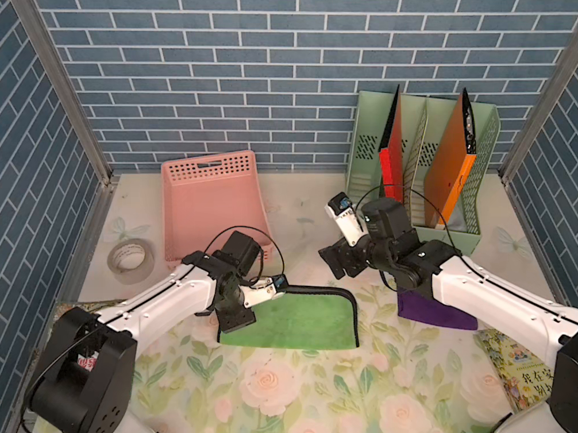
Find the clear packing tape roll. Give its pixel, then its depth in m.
(131, 261), 1.028 m
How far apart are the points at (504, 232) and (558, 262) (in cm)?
14.0
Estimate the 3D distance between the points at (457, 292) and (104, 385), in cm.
44.1
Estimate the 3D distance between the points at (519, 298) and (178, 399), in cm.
64.9
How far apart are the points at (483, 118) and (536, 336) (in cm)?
68.8
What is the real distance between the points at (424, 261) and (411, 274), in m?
0.028
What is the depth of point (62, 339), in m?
0.459
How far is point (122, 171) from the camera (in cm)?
126.9
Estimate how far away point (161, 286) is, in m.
0.564
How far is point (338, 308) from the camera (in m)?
0.946
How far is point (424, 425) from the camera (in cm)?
81.1
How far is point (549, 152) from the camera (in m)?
1.084
